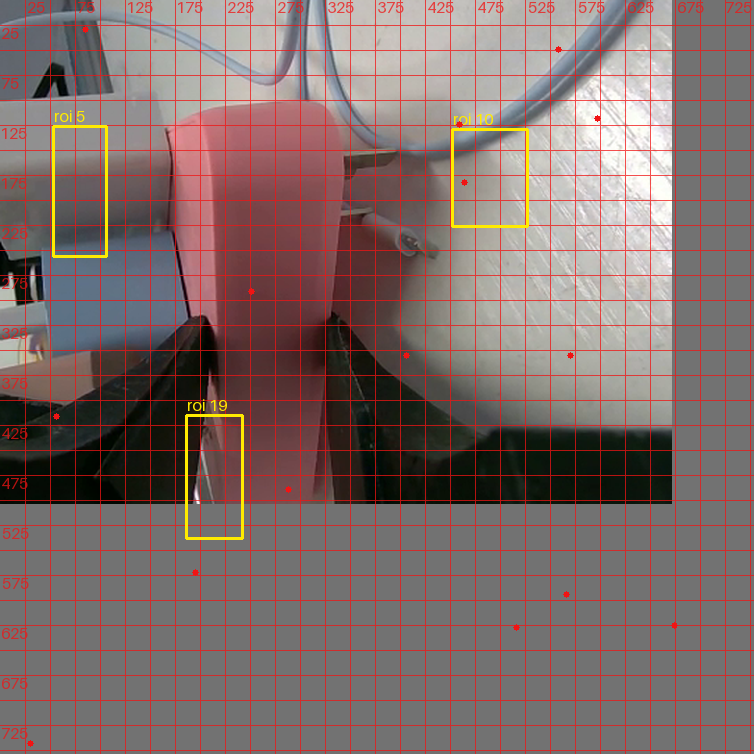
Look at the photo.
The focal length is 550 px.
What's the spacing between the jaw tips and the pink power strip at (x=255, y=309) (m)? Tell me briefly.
0.021 m from the fingertips.
